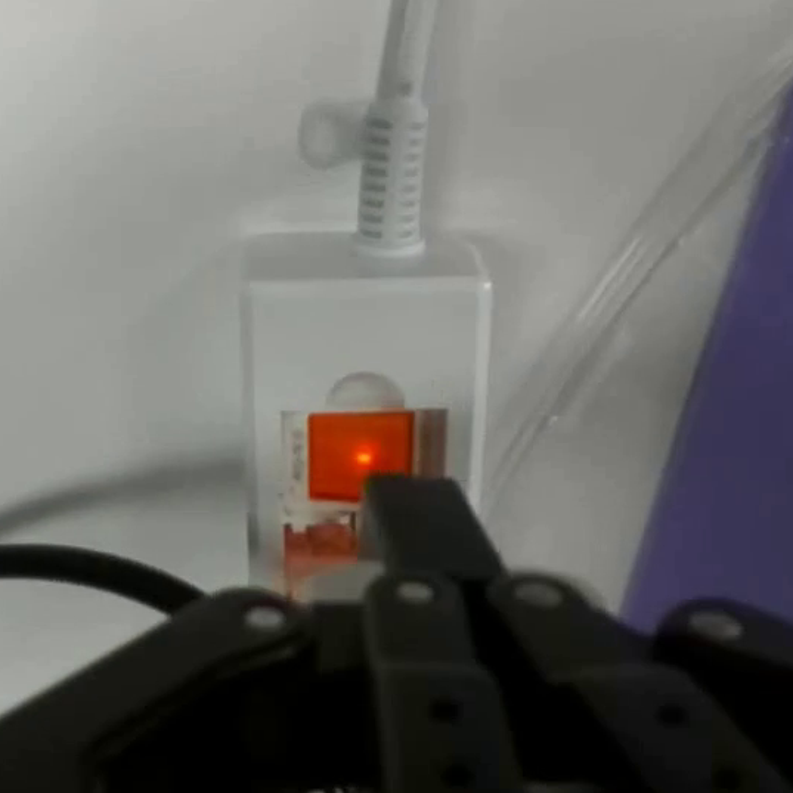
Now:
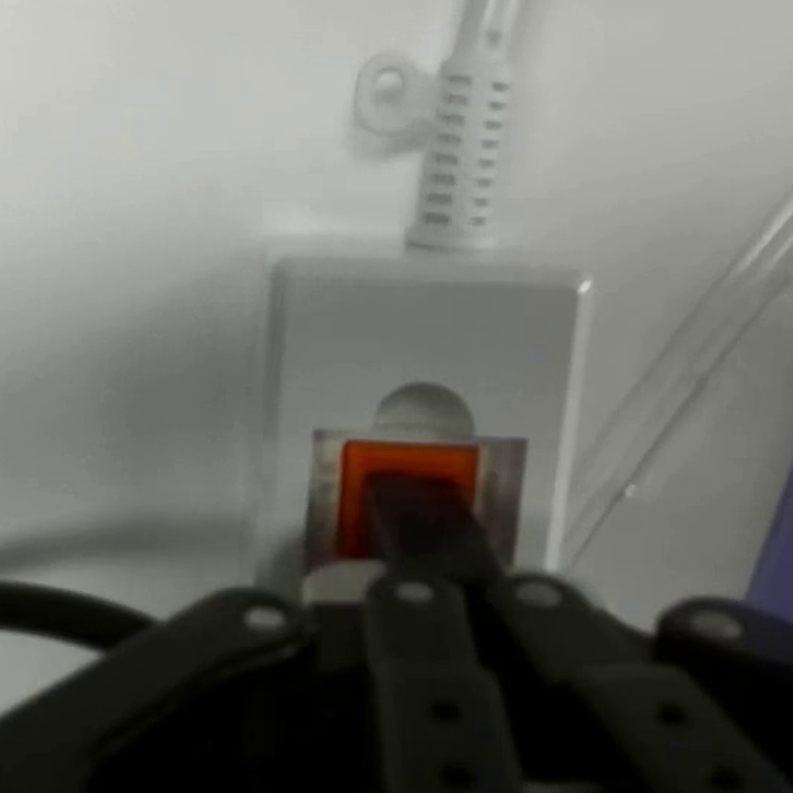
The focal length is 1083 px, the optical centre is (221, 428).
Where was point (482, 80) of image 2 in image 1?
[400, 123]
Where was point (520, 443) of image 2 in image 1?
[443, 412]
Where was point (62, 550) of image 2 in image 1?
[99, 494]
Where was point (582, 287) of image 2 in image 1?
[484, 287]
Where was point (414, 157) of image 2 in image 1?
[356, 164]
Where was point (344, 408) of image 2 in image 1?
[304, 393]
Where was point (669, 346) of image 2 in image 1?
[579, 305]
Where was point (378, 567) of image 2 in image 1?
on the gripper
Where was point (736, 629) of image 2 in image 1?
on the gripper
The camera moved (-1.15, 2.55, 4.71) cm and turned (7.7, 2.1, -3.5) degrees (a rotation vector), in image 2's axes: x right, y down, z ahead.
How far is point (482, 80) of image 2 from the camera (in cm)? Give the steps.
Same point in image 1: (400, 123)
Lens distortion: small
Without the rotation = (400, 123) rotated by (-7.7, -2.1, 3.5) degrees = (368, 286)
Parallax in y = 286 - 80 = 206 px
Pixels from centre = 286 - 428 = -142 px
Depth = (focal length * move down - pixels from centre * move ahead) / parallax = (1083 * 2.55 - (-142) * 4.71) / 206 = (2761.65 - (-668.82)) / 206 = 3430.47 / 206 = 16.7 cm
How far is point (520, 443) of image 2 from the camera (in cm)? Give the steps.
Same point in image 1: (443, 412)
Lens distortion: small
Without the rotation = (443, 412) rotated by (-7.7, -2.1, 3.5) degrees = (400, 570)
Parallax in y = 570 - 443 = 127 px
Pixels from centre = 570 - 428 = 142 px
Depth = (focal length * move down - pixels from centre * move ahead) / parallax = (1083 * 2.55 - 142 * 4.71) / 127 = (2761.65 - 668.82) / 127 = 2092.83 / 127 = 16.5 cm
